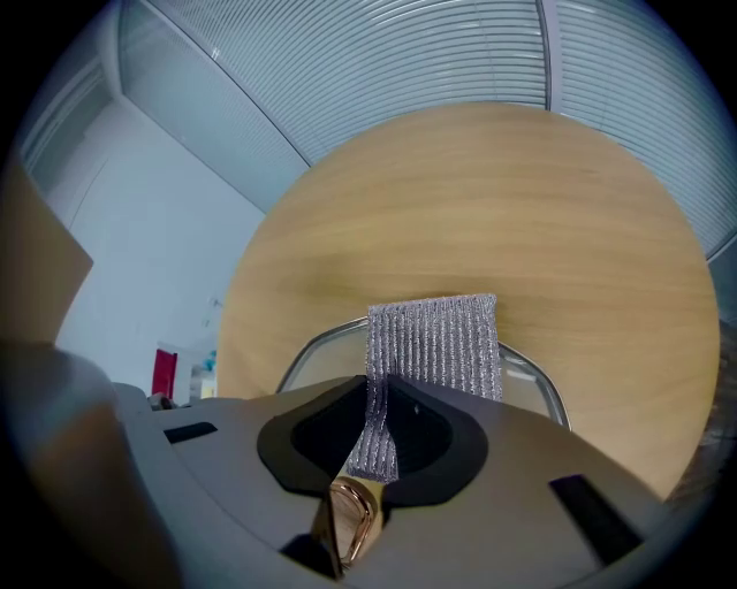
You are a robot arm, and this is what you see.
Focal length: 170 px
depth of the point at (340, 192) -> around 31.4 centimetres
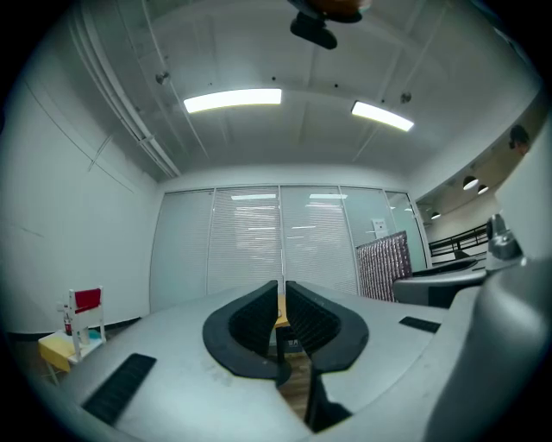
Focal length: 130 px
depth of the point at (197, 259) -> around 159.9 centimetres
